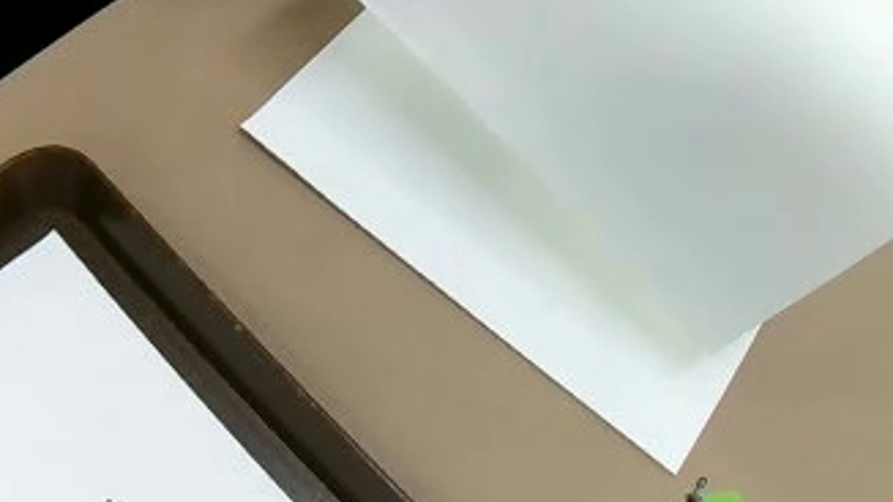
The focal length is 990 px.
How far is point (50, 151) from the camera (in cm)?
47.1
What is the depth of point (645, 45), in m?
0.430
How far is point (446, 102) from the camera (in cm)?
56.1
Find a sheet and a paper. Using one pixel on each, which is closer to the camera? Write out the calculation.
Sheet: pixel (361, 124), depth ≈ 54.4 cm
Paper: pixel (738, 102), depth ≈ 42.2 cm
Comparison: 42.2 < 54.4
Closer: paper
